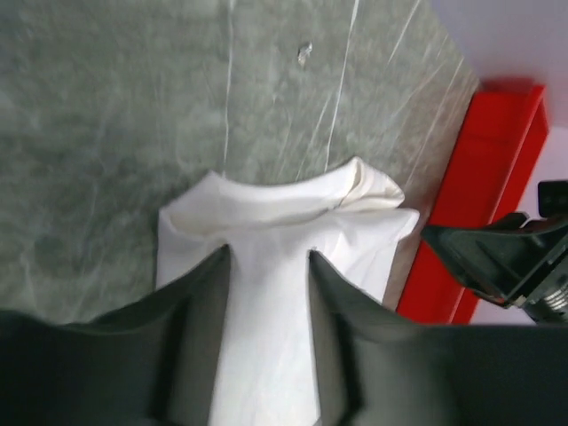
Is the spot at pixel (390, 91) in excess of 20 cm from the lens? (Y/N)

Y.

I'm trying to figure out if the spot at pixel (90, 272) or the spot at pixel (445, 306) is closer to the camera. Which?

The spot at pixel (90, 272).

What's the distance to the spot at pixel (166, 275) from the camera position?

17.7 cm.

